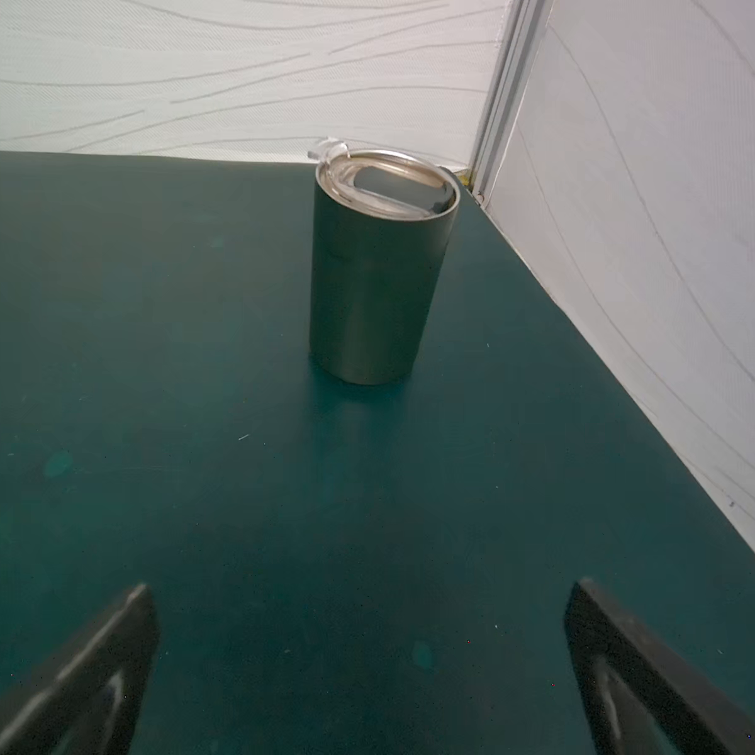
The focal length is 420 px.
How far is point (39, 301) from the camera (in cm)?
31.2
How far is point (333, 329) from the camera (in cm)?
27.6
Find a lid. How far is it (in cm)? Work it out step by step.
Pixel: (383, 182)
Edge pixels: (316, 170), (457, 198)
Size in pixels = sqrt((457 - 316)^2 + (198 - 170)^2) = 144 px
True size ≈ 8.1 cm
Depth = focal length * true size / size in pixels = 420 * 8.1 / 144 = 23.6 cm
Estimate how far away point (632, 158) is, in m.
0.35
